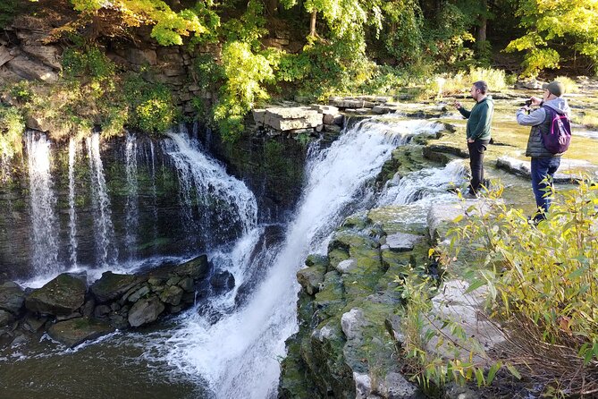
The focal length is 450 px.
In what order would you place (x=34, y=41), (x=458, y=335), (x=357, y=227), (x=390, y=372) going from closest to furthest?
1. (x=458, y=335)
2. (x=390, y=372)
3. (x=357, y=227)
4. (x=34, y=41)

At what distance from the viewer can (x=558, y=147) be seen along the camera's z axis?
4.64 m

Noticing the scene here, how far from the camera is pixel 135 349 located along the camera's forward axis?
886 centimetres

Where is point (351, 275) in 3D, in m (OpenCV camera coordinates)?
(0.58, 0.82, 4.92)

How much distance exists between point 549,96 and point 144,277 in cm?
921

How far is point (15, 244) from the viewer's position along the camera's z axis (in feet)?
35.9

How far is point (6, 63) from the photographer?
11336 mm

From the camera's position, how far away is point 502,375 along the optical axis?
2617mm

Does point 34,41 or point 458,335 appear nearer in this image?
point 458,335

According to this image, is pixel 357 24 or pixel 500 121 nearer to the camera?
pixel 500 121

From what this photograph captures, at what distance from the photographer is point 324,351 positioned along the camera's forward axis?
12.7ft

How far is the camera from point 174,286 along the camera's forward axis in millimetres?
10352

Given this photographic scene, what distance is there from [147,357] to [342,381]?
622cm

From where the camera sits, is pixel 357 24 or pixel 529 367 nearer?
pixel 529 367

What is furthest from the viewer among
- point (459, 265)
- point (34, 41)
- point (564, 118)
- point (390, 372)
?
point (34, 41)

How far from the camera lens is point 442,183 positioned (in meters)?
6.59

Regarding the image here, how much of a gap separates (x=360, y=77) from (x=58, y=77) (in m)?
8.40

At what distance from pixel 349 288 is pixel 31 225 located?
941cm

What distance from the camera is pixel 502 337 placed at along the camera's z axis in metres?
2.71

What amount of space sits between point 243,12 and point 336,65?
3.35m

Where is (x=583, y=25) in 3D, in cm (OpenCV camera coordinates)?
(849, -519, 1348)

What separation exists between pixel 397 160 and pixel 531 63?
10.5 meters

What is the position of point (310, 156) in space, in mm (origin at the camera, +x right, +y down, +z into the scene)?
(276, -1028, 10703)
